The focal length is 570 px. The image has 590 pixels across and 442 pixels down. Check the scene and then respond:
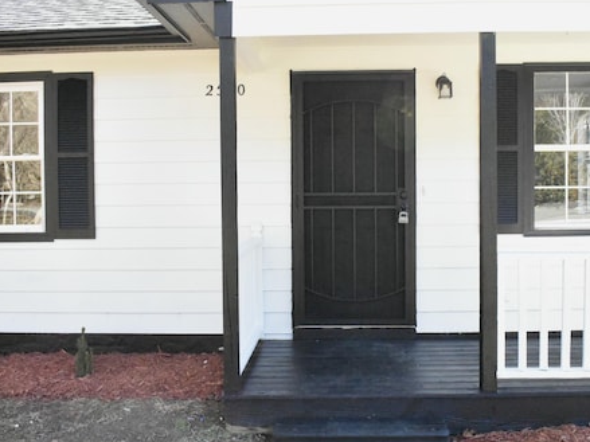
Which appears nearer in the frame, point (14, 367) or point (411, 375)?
point (411, 375)

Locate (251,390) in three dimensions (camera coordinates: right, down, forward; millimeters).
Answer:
(-254, 1012, 3485)

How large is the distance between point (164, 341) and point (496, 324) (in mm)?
2722

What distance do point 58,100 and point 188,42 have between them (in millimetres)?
1225

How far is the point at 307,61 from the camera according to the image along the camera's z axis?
4539 millimetres

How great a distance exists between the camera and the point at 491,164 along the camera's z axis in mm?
3237

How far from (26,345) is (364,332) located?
283 centimetres

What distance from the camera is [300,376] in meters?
3.71

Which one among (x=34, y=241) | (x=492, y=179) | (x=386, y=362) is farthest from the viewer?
(x=34, y=241)

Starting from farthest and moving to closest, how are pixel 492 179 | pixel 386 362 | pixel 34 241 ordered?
pixel 34 241 → pixel 386 362 → pixel 492 179

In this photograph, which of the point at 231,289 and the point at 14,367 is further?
the point at 14,367

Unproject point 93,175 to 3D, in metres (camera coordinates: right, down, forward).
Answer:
(-1.65, -0.38, 4.76)

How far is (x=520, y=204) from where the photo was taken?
4.47 meters

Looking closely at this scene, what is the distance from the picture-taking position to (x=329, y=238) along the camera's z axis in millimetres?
4663

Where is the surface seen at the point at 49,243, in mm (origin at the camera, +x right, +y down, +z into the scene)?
(-2027, 186, 4833)

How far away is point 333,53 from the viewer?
4.53m

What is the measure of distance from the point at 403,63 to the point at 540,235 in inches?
68.6

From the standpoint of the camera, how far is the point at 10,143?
4.90 m

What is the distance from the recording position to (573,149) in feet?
14.5

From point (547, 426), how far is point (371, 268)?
1771 millimetres

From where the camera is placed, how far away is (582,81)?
4.47 meters

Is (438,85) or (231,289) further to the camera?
(438,85)

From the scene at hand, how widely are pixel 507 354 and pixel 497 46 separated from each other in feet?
7.67
